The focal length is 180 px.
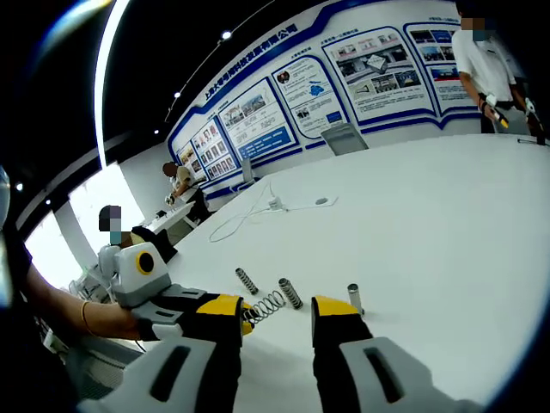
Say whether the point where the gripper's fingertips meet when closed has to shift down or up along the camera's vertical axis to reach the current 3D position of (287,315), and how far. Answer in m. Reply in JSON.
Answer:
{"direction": "down", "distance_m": 0.088}

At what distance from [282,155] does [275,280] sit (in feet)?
8.117

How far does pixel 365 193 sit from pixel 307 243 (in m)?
0.233

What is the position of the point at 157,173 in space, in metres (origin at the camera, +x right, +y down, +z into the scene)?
(-3.203, -1.043, 3.954)

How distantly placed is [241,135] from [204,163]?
53.76 inches

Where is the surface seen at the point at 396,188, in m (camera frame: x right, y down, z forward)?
(0.317, -0.066, 0.407)

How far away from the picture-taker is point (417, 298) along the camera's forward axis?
155 millimetres

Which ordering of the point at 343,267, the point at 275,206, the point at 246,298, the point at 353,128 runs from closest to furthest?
the point at 343,267 → the point at 246,298 → the point at 275,206 → the point at 353,128

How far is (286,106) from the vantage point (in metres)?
2.090

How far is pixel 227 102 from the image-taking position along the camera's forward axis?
8.161ft

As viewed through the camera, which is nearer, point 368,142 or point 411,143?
point 411,143

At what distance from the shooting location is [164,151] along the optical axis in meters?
4.095

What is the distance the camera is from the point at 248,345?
204mm

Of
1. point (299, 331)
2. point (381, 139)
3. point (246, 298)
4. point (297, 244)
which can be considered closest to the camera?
point (299, 331)

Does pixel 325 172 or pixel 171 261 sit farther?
pixel 325 172

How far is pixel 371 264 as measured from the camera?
0.248 m

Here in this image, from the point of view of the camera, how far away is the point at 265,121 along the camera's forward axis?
2390 mm

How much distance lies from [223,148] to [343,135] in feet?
7.795

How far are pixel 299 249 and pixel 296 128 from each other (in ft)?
7.272

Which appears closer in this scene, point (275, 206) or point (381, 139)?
point (275, 206)

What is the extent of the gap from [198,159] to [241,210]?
3522 mm

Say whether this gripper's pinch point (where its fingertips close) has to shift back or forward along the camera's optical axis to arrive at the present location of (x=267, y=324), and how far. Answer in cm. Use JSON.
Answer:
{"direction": "forward", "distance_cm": 10.5}

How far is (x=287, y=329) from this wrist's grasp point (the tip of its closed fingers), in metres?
0.130

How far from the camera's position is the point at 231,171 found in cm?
337.7

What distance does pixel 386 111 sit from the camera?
150.2 centimetres

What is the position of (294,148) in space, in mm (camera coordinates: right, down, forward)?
(226, -903, 2426)

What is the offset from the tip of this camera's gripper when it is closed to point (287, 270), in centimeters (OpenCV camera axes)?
(1.3, 4.7, 20.2)
